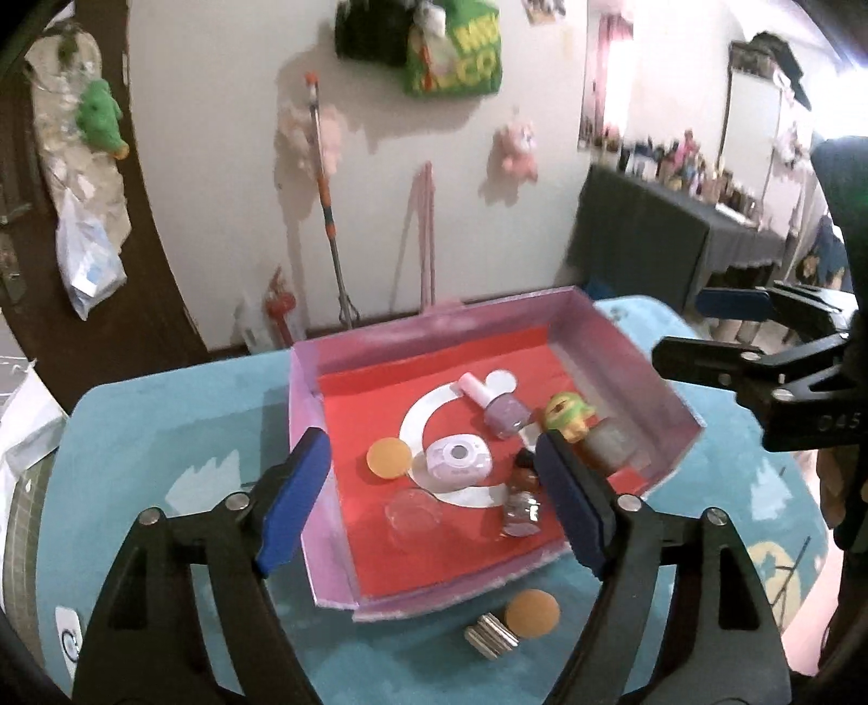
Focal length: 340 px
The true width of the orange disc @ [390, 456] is 3.8 centimetres.
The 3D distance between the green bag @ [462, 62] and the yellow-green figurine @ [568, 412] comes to 102.1 centimetres.
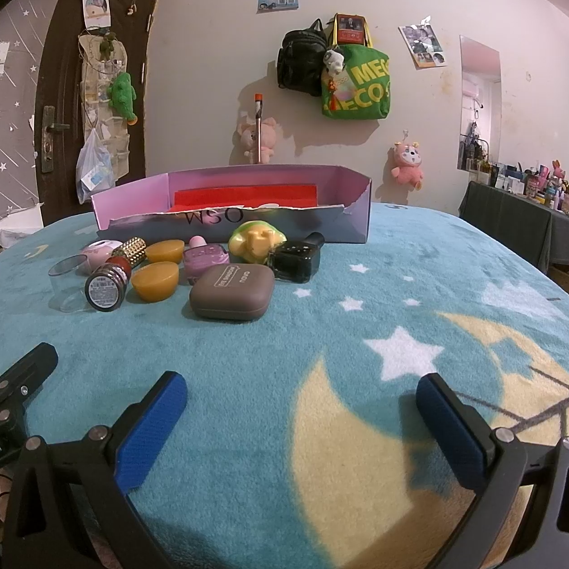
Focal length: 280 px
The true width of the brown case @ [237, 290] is 4.8 centimetres.
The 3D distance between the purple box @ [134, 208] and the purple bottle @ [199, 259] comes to 24.1 centimetres.
